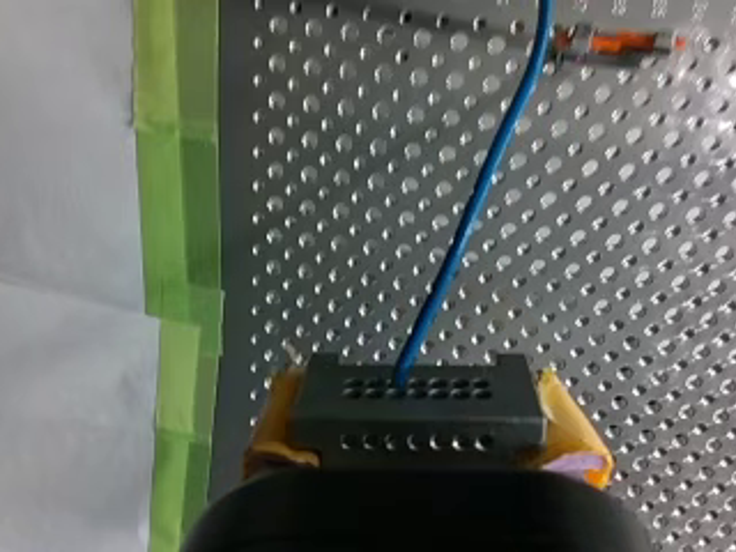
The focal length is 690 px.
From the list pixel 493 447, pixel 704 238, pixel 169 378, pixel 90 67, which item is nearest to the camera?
pixel 493 447

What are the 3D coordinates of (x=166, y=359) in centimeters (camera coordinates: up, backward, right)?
(-5.5, -46.2, -13.2)

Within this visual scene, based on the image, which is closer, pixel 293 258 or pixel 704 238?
pixel 704 238

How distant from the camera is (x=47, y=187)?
1.456 feet

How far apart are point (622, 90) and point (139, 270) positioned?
1.006 ft

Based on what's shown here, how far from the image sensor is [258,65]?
0.397 m

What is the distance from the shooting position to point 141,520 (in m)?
0.509

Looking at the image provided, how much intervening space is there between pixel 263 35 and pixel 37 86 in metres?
0.143

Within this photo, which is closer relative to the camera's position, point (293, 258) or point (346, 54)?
point (346, 54)

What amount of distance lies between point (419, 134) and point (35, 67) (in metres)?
0.230

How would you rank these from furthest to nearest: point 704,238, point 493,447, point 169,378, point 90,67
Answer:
point 169,378 → point 90,67 → point 704,238 → point 493,447

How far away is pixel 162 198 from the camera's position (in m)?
0.430

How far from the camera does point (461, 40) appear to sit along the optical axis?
1.227 ft

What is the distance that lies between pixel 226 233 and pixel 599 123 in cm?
22.6

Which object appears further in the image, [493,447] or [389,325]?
[389,325]

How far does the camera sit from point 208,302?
17.51 inches

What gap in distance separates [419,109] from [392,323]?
12.9 centimetres

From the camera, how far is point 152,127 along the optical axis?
418 mm

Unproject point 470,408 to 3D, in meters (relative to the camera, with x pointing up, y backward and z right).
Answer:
(-0.022, -0.114, 0.017)

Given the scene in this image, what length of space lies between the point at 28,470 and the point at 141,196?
239 millimetres

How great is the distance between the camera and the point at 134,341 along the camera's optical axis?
1.526ft

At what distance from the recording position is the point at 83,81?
16.52 inches

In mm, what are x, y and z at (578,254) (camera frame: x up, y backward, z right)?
(13, -394, 122)
